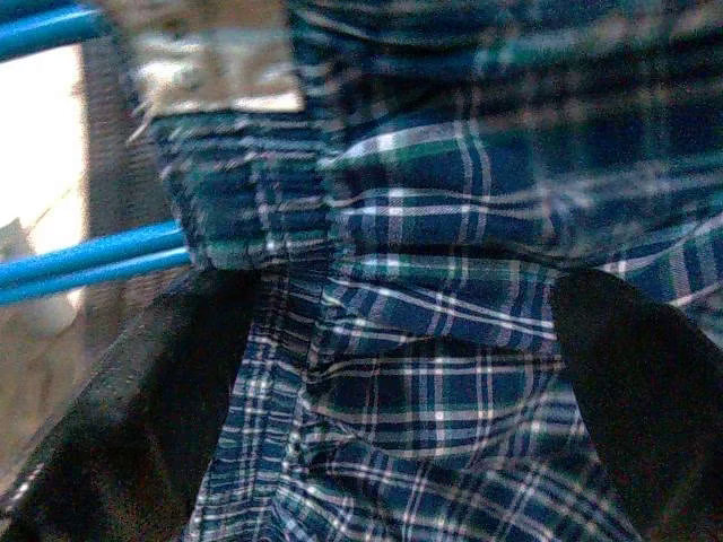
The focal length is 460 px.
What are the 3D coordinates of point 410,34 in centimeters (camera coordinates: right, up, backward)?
(0.7, 3.4, -6.7)

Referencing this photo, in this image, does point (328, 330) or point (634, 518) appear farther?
point (328, 330)

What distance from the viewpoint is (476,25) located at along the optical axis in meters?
0.067

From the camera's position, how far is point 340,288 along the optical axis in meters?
0.092

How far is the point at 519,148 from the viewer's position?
79mm

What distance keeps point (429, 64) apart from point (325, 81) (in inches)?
0.64

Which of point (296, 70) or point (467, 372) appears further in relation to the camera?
point (467, 372)

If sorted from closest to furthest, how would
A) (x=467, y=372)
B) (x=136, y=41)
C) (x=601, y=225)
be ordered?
(x=136, y=41) → (x=601, y=225) → (x=467, y=372)

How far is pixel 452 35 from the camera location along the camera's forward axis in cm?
6.8

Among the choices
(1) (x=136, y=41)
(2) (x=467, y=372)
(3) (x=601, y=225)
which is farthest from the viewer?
(2) (x=467, y=372)

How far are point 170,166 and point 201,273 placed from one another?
0.019m

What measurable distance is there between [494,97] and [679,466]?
0.060 metres

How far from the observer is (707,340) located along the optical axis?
6.7 centimetres

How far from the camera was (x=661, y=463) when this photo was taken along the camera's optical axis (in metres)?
0.065

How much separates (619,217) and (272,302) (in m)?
0.070

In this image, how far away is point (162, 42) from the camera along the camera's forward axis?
0.066 meters

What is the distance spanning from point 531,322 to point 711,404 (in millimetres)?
39

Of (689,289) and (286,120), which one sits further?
(689,289)

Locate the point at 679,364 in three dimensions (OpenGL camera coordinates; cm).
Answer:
(4.6, -1.4, -6.6)

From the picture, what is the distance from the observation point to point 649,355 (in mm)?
71

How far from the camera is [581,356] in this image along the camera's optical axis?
0.084 meters

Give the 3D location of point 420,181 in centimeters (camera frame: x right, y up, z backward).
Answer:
(1.0, 1.5, -7.8)
